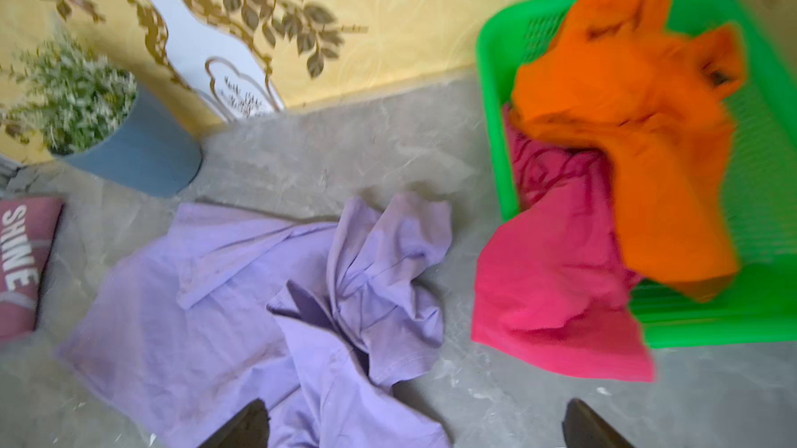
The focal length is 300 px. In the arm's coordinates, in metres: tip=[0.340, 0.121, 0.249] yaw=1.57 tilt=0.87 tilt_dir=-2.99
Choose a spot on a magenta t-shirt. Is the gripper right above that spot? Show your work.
Magenta t-shirt: pixel (550, 299)
Spot straight below the gripper: (444, 389)
Gap right in the image ≈ 0.090 m
Gap up in the image ≈ 0.064 m
Image right, in the arm's axes = (cos(yaw), sin(yaw)) = (cos(1.57), sin(1.57)) = (0.001, 1.000)
Image up, in the arm's axes = (-sin(yaw), cos(yaw)) = (-1.000, 0.001)
Move = gap right × image right + gap up × image up = 0.090 × (0.001, 1.000) + 0.064 × (-1.000, 0.001) = (-0.064, 0.090) m
New position = tip + move = (0.340, 0.121) + (-0.064, 0.090) = (0.276, 0.211) m
Distance to move = √((-0.064)² + 0.090²) = 0.110 m
Lined up (within 0.02 m)? 0.110 ≥ 0.02, so no
